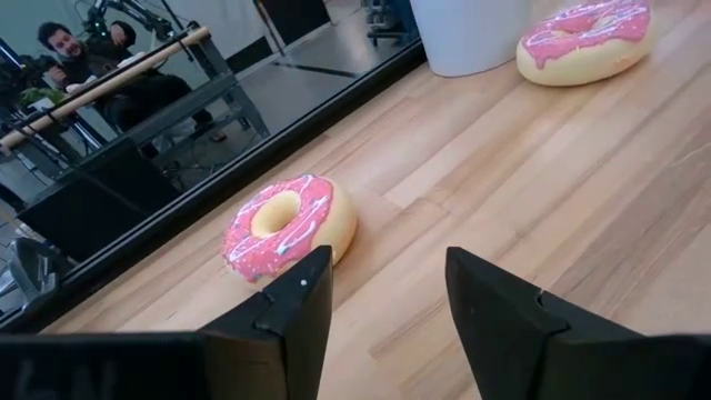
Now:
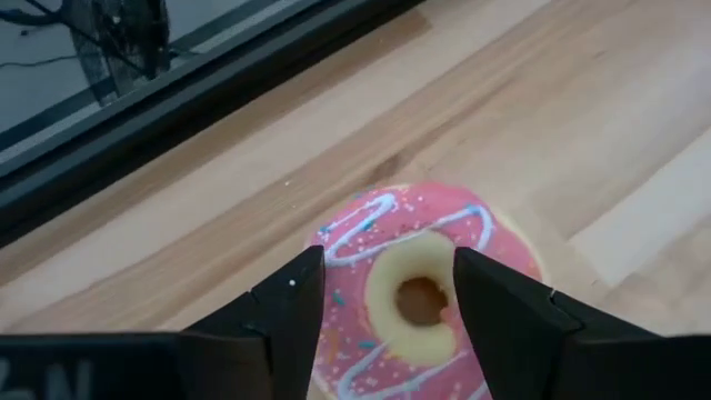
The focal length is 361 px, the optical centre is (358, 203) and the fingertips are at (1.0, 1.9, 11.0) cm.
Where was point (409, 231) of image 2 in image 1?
[276, 193]
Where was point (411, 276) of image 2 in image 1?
[278, 210]
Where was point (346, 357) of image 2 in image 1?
[235, 243]
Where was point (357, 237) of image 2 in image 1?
[252, 202]
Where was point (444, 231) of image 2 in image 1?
[291, 187]
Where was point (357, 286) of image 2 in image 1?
[247, 218]
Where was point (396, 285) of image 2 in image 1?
[269, 214]
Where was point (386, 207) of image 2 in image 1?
[269, 189]
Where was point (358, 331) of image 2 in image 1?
[243, 233]
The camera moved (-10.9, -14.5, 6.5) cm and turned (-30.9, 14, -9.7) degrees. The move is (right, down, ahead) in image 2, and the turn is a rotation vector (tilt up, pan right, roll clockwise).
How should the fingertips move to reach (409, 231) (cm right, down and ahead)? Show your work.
In image 1: (276, 193)
Lens distortion: small
With the camera's turn undone = (276, 193) rotated by (30.9, -14, 9.7) degrees = (168, -70)
Parallax in y = -70 - 231 = -301 px
Pixels from centre = -70 - 203 = -273 px
Depth = (focal length * move down - pixels from centre * move ahead) / parallax = (361 * (-14.5) - (-273) * 6.5) / (-301) = (-5234.5 - (-1774.5)) / (-301) = -3460 / (-301) = 11.5 cm
Right of the camera = (x - centre x) * depth / focal length = (409 - 358) * 11.5 / 361 = 1.6 cm
Down from the camera = (y - centre y) * depth / focal length = (231 - 203) * 11.5 / 361 = 0.9 cm
From the fingertips = (right, down, depth) - fingertips = (1.6, 0.9, 11.5) - (1.0, 1.9, 11.0) = (0.6, -1.0, 0.5) cm
Between the fingers? maybe
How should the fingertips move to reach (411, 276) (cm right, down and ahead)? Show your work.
In image 1: (278, 210)
Lens distortion: small
With the camera's turn undone = (278, 210) rotated by (30.9, -14, 9.7) degrees = (172, -43)
Parallax in y = -43 - 276 = -319 px
Pixels from centre = -43 - 203 = -246 px
Depth = (focal length * move down - pixels from centre * move ahead) / parallax = (361 * (-14.5) - (-246) * 6.5) / (-319) = (-5234.5 - (-1599)) / (-319) = -3635.5 / (-319) = 11.4 cm
Right of the camera = (x - centre x) * depth / focal length = (411 - 358) * 11.4 / 361 = 1.7 cm
Down from the camera = (y - centre y) * depth / focal length = (276 - 203) * 11.4 / 361 = 2.3 cm
From the fingertips = (right, down, depth) - fingertips = (1.7, 2.3, 11.4) - (1.0, 1.9, 11.0) = (0.7, 0.4, 0.4) cm
Between the fingers? yes
